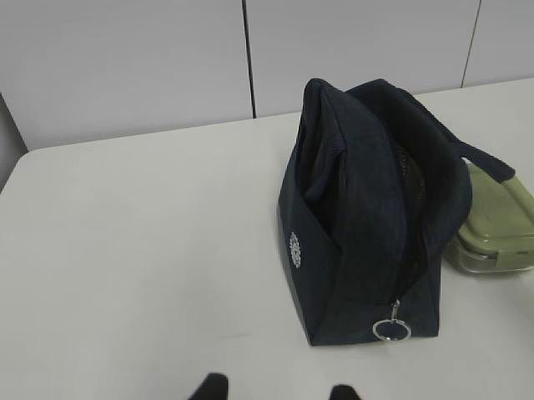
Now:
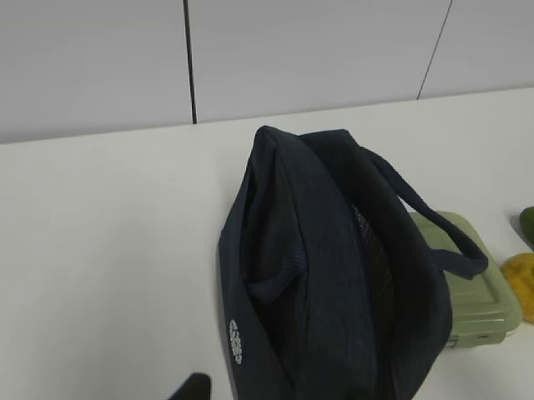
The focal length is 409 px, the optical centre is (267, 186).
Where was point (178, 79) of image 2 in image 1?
[239, 78]
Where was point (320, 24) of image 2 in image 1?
[361, 21]
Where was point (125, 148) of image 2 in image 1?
[196, 138]
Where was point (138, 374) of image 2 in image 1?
[210, 293]
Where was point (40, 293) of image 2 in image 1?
[131, 238]
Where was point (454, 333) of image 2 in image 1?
[493, 249]
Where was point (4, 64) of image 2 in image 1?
[104, 71]
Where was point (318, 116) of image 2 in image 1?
hidden
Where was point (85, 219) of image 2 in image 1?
[165, 187]
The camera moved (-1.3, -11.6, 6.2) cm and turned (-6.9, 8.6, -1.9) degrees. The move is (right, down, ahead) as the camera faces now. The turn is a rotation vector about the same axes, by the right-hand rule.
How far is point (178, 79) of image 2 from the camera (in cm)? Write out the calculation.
Same point in image 1: (239, 78)
Lens distortion: small
Without the rotation = (239, 78) rotated by (6.9, -8.6, 1.9) degrees = (178, 18)
Parallax in y = 18 − 79 = -61 px
Pixels from centre = 18 − 186 = -168 px
Depth = (focal length × move down − pixels from centre × move ahead) ÷ parallax = (409 × (-11.6) − (-168) × 6.2) ÷ (-61) = (-4744.4 − (-1041.6)) ÷ (-61) = -3702.8 ÷ (-61) = 60.7 cm
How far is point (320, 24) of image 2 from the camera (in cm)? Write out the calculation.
Same point in image 1: (361, 21)
Lens distortion: small
Without the rotation = (361, 21) rotated by (6.9, -8.6, 1.9) degrees = (308, -32)
Parallax in y = -32 − 24 = -56 px
Pixels from centre = -32 − 186 = -218 px
Depth = (focal length × move down − pixels from centre × move ahead) ÷ parallax = (409 × (-11.6) − (-218) × 6.2) ÷ (-56) = (-4744.4 − (-1351.6)) ÷ (-56) = -3392.8 ÷ (-56) = 60.6 cm
